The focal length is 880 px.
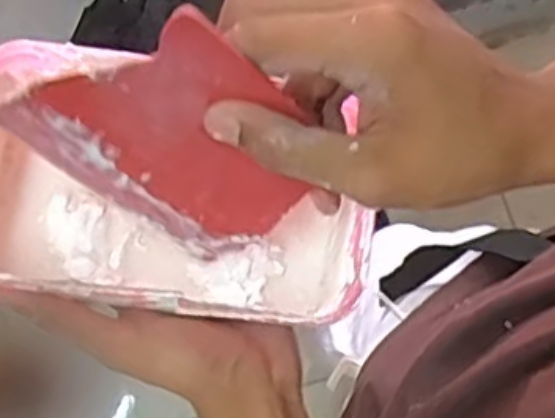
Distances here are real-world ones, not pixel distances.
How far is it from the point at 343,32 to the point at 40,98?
0.121 metres

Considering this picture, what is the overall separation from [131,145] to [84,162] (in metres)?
0.025

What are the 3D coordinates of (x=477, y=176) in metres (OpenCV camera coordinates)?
(0.074, -0.012, 0.325)

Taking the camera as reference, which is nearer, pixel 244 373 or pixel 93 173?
pixel 93 173

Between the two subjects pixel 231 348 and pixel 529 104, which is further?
pixel 231 348

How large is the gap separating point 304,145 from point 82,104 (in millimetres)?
88

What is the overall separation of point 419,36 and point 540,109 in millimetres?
57

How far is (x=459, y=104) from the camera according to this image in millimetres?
311

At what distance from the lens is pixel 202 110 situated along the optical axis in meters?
0.335

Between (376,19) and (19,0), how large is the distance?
0.879m

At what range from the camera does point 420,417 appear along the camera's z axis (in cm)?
41.6

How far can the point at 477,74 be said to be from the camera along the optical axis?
315mm

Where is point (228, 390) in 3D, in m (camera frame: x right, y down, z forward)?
(-0.023, 0.087, 0.417)

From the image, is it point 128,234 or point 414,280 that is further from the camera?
point 414,280

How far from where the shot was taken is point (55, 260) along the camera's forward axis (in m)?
0.435

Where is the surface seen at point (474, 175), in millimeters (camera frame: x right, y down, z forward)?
(72, -12, 324)

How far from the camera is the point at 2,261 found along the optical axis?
0.430m

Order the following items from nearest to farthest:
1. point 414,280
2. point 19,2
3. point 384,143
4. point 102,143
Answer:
1. point 384,143
2. point 102,143
3. point 414,280
4. point 19,2

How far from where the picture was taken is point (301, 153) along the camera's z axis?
319 millimetres

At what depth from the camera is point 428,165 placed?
0.320 m

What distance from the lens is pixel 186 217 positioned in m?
0.392

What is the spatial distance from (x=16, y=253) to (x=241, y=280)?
0.365 feet

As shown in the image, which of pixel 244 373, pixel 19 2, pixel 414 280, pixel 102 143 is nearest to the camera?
pixel 102 143
